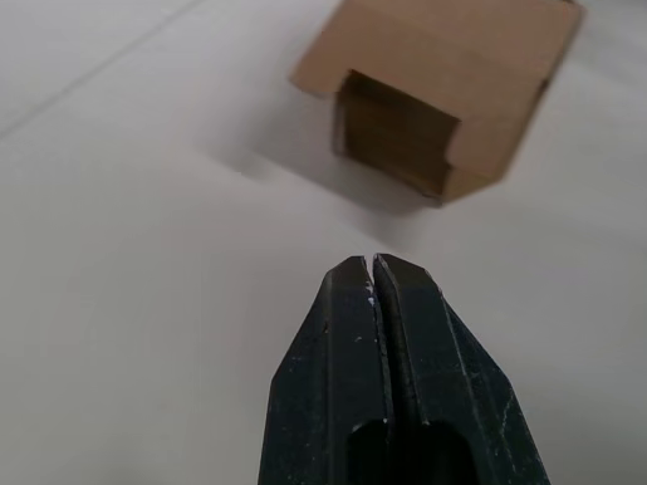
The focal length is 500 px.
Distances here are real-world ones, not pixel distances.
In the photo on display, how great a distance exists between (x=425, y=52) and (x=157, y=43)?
171mm

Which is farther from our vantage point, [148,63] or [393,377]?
[148,63]

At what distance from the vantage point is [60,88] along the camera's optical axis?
0.271m

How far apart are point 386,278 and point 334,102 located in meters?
0.164

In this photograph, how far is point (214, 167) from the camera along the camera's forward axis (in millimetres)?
246

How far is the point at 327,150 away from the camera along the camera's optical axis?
25.5 cm

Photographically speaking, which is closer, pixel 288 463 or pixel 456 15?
pixel 288 463

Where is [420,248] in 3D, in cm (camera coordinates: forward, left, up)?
(22.8, -4.4, -0.3)

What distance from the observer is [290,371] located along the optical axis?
0.221 feet

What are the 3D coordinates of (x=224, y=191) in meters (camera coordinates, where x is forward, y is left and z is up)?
(0.238, 0.048, 0.025)

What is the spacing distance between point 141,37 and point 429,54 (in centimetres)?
18.6

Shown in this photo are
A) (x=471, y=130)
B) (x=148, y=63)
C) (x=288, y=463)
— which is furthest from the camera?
(x=148, y=63)

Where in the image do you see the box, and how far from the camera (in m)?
(441,69), 0.208 m

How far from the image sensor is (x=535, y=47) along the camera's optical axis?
0.704ft

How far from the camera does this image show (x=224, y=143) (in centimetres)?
25.4

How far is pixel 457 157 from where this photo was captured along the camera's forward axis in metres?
0.198

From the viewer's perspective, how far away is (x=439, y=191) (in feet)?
0.777

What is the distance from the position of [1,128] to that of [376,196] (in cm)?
19.7
